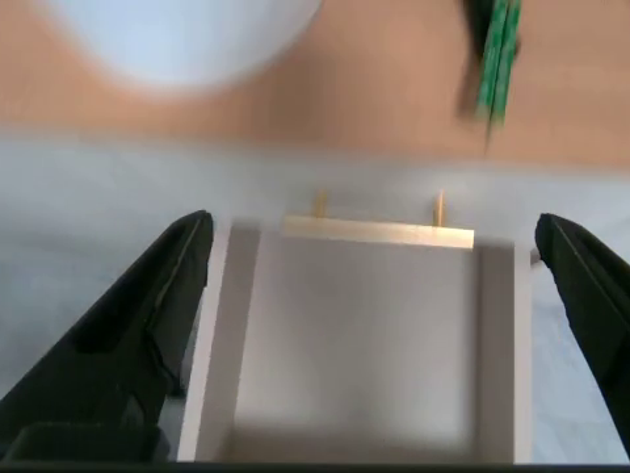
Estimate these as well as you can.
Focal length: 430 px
dist pixel (507, 146) to pixel (339, 132) (mm): 82
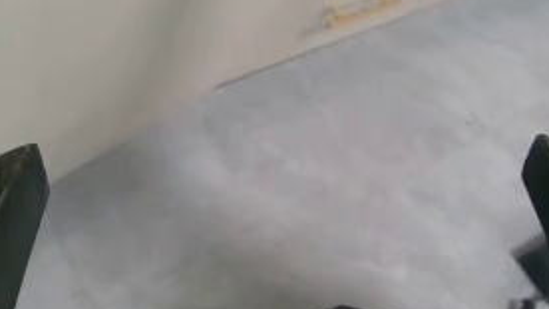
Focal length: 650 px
dist pixel (245, 278) to pixel (390, 140) (mm): 372
